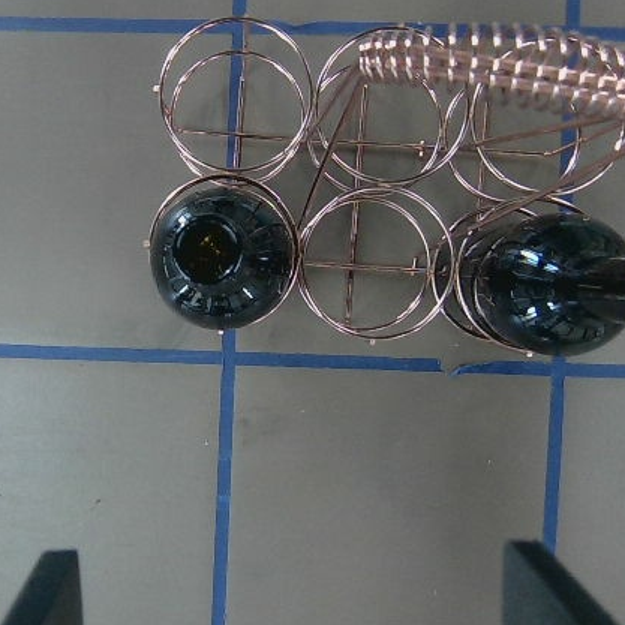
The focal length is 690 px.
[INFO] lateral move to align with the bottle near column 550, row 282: 13.3 centimeters right.
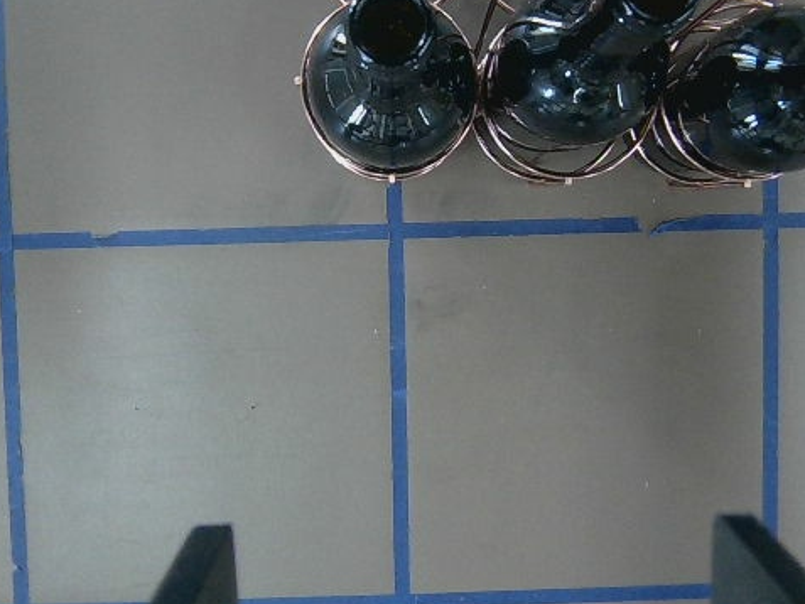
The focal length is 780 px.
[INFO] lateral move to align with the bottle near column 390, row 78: 1.9 centimeters left.
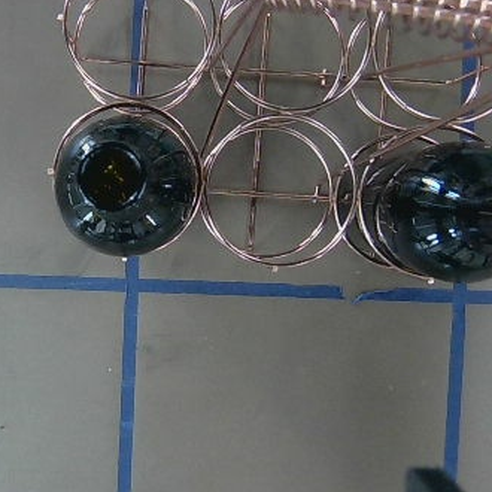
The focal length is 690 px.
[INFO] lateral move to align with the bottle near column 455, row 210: 13.4 centimeters right.
